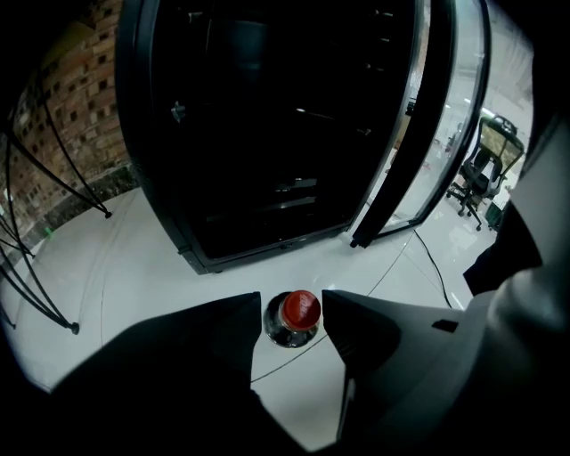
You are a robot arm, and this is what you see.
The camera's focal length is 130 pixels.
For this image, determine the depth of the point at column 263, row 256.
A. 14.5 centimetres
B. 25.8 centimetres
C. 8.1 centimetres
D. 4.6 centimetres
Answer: B
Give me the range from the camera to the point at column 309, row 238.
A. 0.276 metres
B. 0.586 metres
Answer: A
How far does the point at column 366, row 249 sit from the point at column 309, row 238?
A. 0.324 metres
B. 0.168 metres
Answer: B
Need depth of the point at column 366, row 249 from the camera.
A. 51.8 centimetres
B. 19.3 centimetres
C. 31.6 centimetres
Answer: C
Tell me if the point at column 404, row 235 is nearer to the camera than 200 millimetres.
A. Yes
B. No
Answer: B
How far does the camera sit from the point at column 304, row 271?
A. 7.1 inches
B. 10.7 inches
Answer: B
